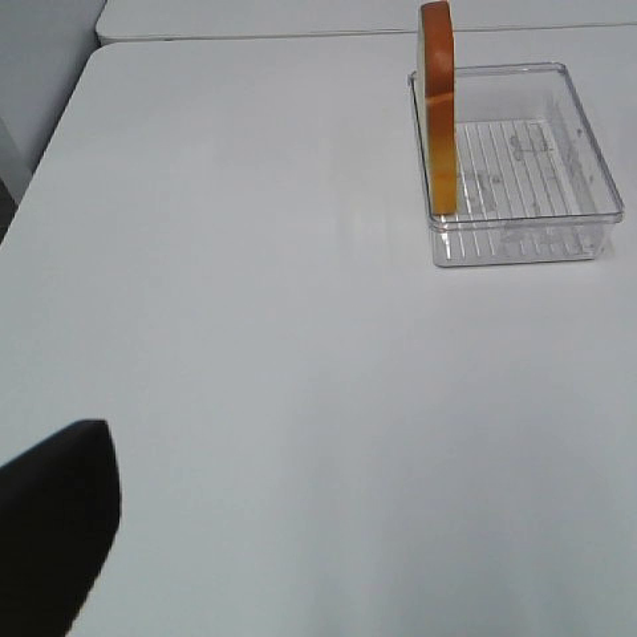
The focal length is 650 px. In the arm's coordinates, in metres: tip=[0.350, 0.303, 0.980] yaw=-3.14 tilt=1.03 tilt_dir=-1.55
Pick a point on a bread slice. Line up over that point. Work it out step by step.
Bread slice: pixel (437, 69)
Going straight down, the gripper lands: below the image
Error right in the image ≈ 0.038 m
Error up in the image ≈ 0.334 m
Image right, in the arm's axes = (cos(yaw), sin(yaw)) = (cos(-3.14), sin(-3.14)) = (-1.000, -0.002)
Image up, in the arm's axes = (-sin(yaw), cos(yaw)) = (0.002, -1.000)
Move = error right · image right + error up · image up = 0.038 · (-1.000, -0.002) + 0.334 · (0.002, -1.000) = (-0.037, -0.334) m
New position = tip + move = (0.350, 0.303) + (-0.037, -0.334) = (0.313, -0.031) m
Length of the move = √((-0.037)² + (-0.334)²) = 0.336 m
Lined up already (within 0.02 m)? 0.336 ≥ 0.02, so no
